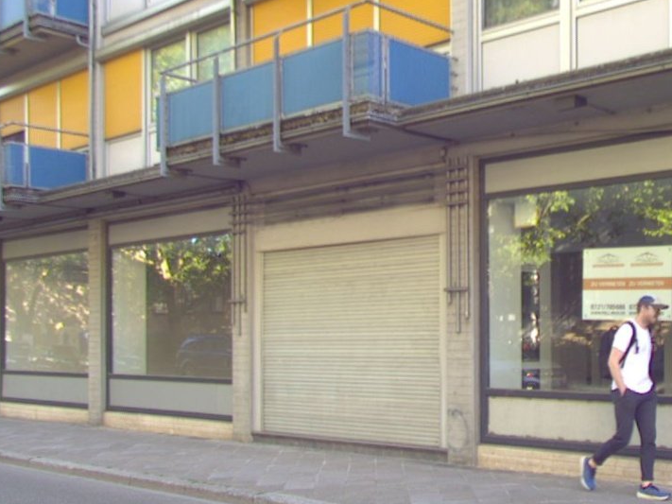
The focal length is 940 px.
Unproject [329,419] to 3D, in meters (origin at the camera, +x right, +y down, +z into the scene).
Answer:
(-0.07, 2.08, 12.04)

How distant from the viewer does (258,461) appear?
452 inches

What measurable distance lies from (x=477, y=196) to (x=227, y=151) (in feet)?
9.98

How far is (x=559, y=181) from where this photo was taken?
9.66 m

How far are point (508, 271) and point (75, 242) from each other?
9.12 meters

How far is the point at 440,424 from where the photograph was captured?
35.0 feet

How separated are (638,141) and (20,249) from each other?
13.2 metres

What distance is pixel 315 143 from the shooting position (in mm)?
10666

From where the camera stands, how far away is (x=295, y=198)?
12.7 metres

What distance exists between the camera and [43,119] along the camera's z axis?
18.0 m

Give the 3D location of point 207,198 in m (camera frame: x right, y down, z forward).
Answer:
(-1.81, -0.74, 13.91)

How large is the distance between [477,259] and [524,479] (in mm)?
2435

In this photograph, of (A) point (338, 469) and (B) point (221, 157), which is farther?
(B) point (221, 157)

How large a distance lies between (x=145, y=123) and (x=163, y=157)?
755mm

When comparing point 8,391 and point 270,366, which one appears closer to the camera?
point 270,366

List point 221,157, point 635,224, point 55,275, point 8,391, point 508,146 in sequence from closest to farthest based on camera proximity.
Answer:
1. point 508,146
2. point 221,157
3. point 635,224
4. point 8,391
5. point 55,275

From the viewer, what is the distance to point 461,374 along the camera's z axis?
10.4 m

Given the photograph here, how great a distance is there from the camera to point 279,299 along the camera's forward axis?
42.3ft

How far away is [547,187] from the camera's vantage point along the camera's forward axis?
32.2 ft

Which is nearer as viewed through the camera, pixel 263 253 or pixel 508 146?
pixel 508 146

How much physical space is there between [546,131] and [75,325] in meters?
13.2

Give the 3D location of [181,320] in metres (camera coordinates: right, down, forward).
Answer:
(-3.48, 1.53, 21.99)

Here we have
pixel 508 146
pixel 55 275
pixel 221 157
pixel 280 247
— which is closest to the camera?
pixel 508 146
